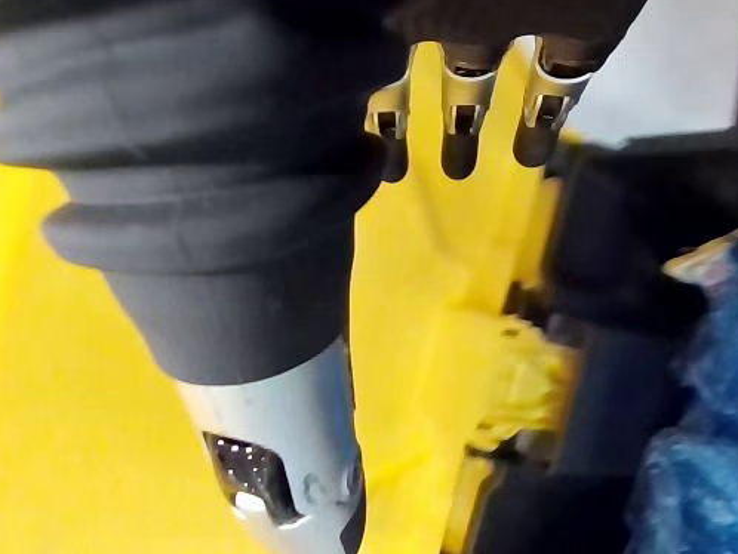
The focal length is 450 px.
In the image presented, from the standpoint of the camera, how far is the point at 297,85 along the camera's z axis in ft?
0.152

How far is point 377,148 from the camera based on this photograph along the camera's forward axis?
0.063 meters

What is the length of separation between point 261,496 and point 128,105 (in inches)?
2.21

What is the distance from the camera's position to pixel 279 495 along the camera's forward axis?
0.229ft

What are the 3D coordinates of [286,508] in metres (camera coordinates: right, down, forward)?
(-0.013, 0.036, 0.071)

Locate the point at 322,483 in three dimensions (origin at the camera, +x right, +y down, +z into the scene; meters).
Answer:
(-0.007, 0.033, 0.073)

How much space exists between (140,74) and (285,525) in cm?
6.6

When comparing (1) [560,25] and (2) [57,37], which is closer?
(2) [57,37]

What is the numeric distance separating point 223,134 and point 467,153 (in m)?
0.148

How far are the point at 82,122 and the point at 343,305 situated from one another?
0.123 ft

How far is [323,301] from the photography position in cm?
6.2

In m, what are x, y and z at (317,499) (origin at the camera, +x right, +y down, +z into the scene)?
(-0.008, 0.036, 0.073)

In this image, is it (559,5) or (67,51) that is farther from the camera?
(559,5)

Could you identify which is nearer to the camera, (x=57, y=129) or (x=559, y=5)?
(x=57, y=129)

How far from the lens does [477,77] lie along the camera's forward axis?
5.34 inches

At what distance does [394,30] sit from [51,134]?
4.2 centimetres

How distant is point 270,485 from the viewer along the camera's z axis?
2.70 inches

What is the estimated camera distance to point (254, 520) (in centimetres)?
7.2

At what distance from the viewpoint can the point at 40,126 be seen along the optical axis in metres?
0.048

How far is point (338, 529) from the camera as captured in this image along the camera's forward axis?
0.258ft

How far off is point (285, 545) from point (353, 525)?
12mm
